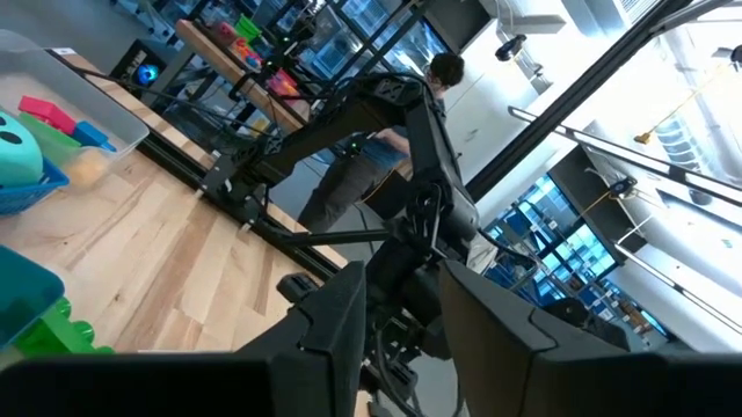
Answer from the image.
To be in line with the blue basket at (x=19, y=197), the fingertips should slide 35cm left.
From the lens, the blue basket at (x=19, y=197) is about 36cm away.
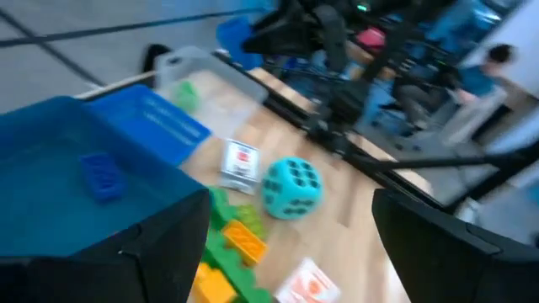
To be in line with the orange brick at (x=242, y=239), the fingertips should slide 5cm left.
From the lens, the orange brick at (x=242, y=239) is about 39cm away.
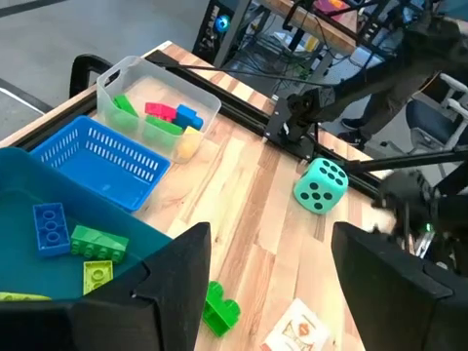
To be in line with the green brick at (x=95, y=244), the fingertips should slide 19cm left.
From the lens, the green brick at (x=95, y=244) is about 38cm away.
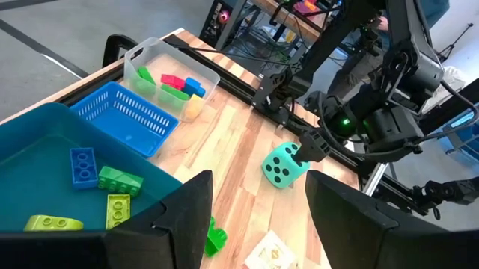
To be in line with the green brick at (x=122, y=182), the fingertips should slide 20cm left.
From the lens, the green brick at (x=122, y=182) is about 38cm away.
